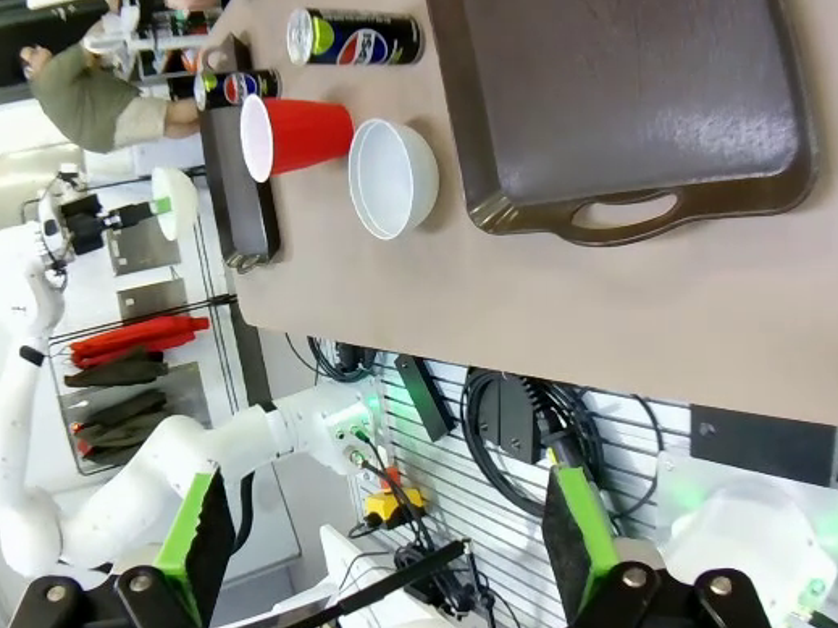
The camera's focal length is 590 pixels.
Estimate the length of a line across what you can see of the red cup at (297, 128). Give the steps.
Actual size ≈ 7.6 cm
Endpoints: (297, 100), (297, 168)
Size in pixels = 168 - 100 = 68 px
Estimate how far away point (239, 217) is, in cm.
103.9
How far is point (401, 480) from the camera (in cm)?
104.1
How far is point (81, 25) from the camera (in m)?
3.40
